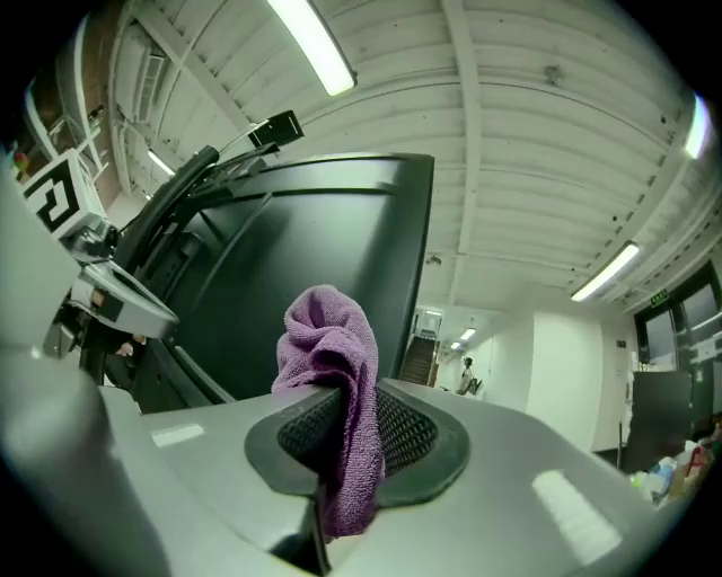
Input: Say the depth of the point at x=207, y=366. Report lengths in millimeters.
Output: About 151 mm.
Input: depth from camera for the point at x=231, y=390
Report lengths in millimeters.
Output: About 138 mm.
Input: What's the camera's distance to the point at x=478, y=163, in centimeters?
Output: About 96.7 cm.
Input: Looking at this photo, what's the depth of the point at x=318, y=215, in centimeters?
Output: About 23.1 cm.
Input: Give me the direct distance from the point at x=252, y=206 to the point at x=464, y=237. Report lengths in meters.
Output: About 2.005 m.
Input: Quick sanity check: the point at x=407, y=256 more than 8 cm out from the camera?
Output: Yes.
